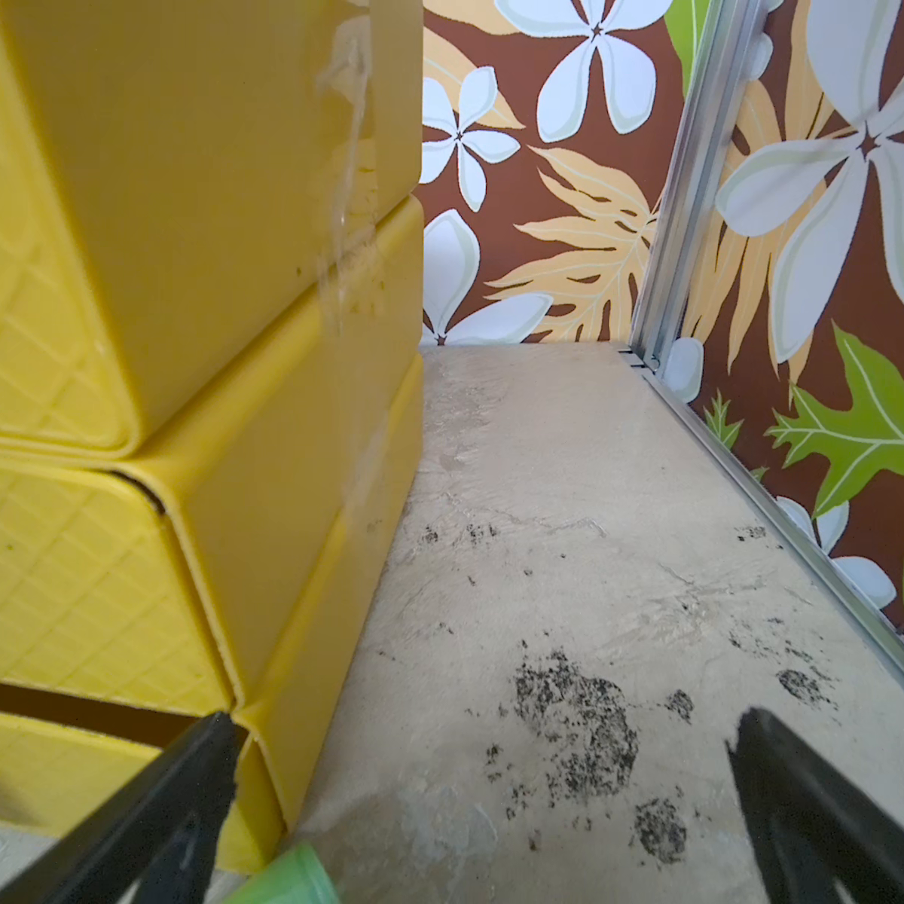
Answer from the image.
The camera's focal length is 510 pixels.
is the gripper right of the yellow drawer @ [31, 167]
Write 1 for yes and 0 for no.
1
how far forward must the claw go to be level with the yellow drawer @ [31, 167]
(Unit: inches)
About 0.4 in.
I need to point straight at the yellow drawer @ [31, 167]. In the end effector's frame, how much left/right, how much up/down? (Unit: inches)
Left by 2.3 in, up by 3.5 in.
